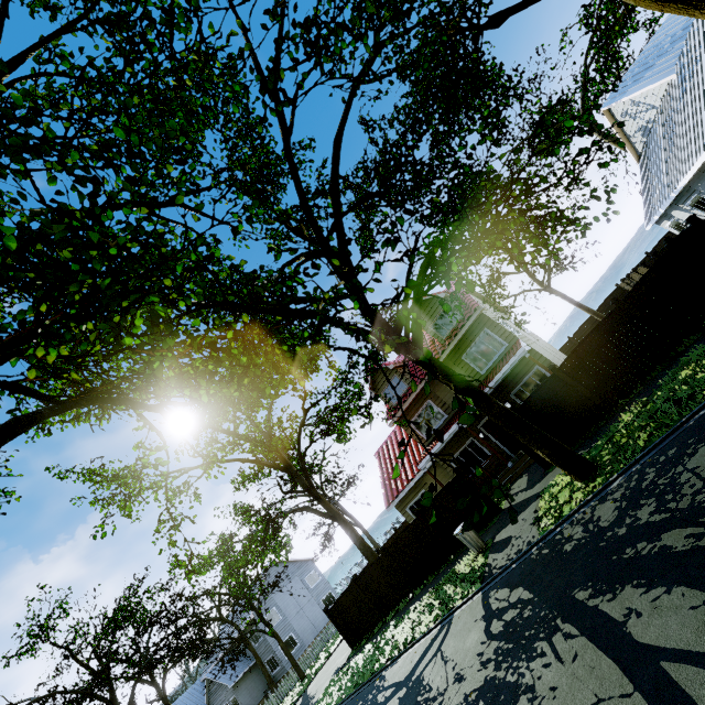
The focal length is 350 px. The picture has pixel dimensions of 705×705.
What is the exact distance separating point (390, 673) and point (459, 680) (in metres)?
5.12

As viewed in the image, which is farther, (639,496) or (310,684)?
(310,684)

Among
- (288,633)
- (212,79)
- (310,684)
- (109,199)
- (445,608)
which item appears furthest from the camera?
(288,633)

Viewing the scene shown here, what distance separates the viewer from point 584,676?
4.28 metres

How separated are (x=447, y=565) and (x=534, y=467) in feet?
17.4

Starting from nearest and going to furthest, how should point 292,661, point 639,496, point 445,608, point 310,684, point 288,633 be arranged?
point 639,496, point 445,608, point 310,684, point 292,661, point 288,633

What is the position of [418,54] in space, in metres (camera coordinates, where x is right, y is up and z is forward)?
(2.09, 9.49, 11.23)

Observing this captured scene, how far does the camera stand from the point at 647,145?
21609 millimetres

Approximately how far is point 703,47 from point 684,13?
7168mm

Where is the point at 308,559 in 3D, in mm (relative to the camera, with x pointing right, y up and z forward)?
(-5520, -26202, 44719)

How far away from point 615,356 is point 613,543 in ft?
24.3

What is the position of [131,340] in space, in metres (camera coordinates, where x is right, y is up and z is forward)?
(-3.71, 0.19, 5.91)

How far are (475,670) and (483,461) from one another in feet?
42.5

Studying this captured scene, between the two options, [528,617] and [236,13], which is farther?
[236,13]

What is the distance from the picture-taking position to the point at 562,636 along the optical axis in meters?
5.19

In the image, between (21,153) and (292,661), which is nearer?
(21,153)

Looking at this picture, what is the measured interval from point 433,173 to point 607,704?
510 inches

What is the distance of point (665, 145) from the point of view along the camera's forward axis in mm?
17922

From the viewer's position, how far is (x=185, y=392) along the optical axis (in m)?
6.29

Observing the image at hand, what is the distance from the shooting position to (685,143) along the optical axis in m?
15.1

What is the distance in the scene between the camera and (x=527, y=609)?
6637 millimetres

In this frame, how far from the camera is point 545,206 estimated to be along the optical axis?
7.38 meters

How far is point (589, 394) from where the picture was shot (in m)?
11.7
